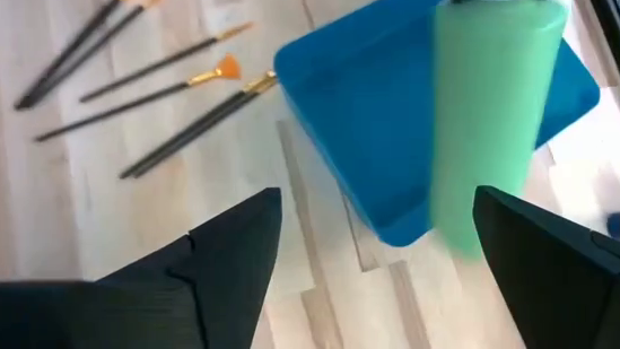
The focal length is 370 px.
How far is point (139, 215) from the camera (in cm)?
31.1
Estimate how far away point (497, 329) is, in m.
0.344
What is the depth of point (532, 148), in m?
0.162
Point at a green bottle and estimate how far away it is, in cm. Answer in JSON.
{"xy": [498, 23], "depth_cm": 12.3}
